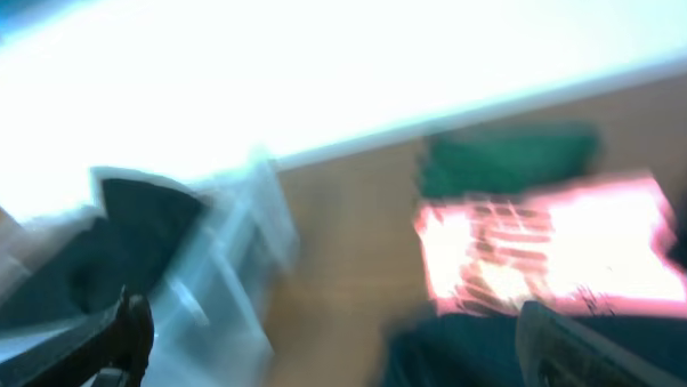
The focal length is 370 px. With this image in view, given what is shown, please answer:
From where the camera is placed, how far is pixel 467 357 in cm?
24.3

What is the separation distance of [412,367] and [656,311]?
0.158m

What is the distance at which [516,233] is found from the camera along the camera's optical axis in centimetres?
31.7

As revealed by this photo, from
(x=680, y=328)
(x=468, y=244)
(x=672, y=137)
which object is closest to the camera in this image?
(x=680, y=328)

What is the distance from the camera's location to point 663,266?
10.06 inches

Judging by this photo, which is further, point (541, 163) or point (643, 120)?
point (643, 120)

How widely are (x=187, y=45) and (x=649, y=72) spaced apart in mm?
700

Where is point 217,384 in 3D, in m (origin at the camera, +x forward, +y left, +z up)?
(0.299, 0.103, -0.156)

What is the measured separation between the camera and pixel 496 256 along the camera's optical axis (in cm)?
30.6

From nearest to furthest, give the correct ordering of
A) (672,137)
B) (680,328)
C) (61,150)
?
(680,328), (672,137), (61,150)

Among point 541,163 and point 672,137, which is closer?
point 541,163

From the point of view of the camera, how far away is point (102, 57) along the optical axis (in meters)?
0.632

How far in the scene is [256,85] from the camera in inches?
24.47

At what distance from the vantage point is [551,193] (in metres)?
0.347

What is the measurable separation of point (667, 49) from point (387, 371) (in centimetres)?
58.5

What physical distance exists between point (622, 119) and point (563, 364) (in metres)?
0.512

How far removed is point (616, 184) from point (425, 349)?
0.919ft

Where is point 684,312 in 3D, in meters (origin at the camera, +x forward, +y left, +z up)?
(0.232, -0.209, -0.073)

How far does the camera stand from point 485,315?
27.5 centimetres

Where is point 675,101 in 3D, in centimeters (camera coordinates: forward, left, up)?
(46.6, -41.0, 11.4)

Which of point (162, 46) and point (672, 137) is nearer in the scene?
point (672, 137)

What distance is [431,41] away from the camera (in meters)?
0.552

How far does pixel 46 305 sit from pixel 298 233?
0.302 metres
